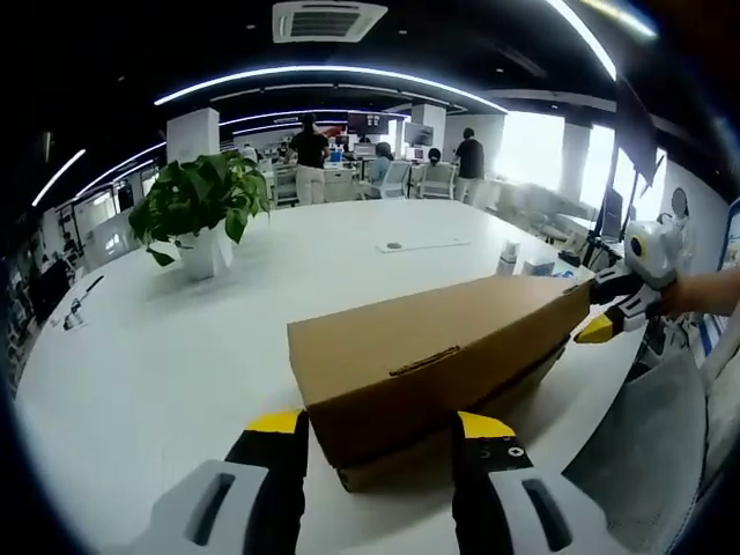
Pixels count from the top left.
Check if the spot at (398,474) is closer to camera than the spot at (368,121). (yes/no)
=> Yes.
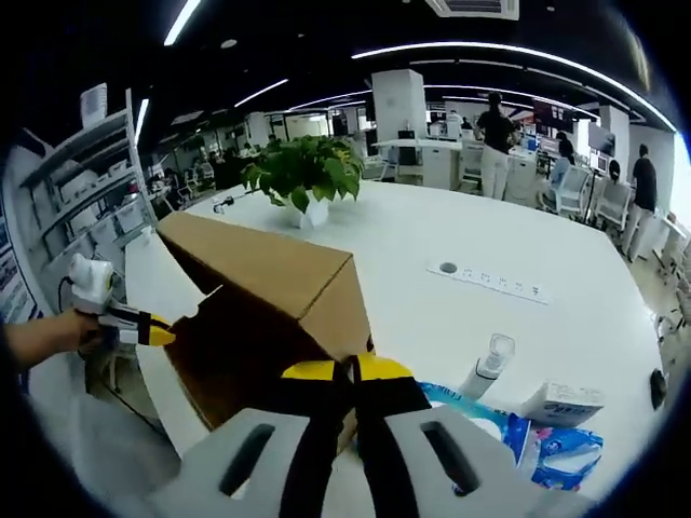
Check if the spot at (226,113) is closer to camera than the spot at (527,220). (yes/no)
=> No.
